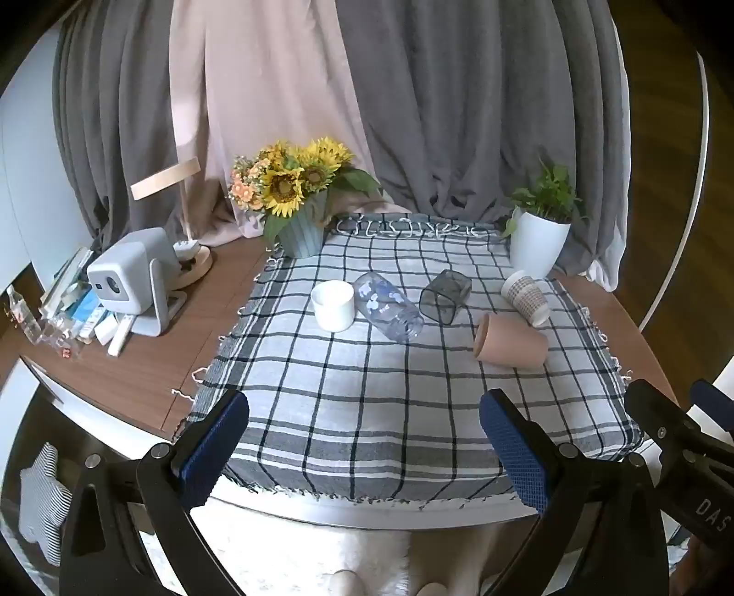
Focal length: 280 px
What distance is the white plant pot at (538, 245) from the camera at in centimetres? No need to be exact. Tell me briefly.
Close to 52cm.
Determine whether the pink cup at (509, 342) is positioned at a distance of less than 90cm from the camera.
yep
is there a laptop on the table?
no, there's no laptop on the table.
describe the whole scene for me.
a plaid cloth with a fringe is spread over a wooden surface, with several cups on it, some lying on their sides. a pot of sunflowers and a leafy green plant stand at the back in front of grey and pink curtains. a white projector-like device and some clutter sit off to the left, and black gripper jaws show at the bottom.
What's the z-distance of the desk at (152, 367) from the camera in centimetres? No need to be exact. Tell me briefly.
The desk at (152, 367) sits about 41cm away.
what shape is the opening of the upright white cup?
round
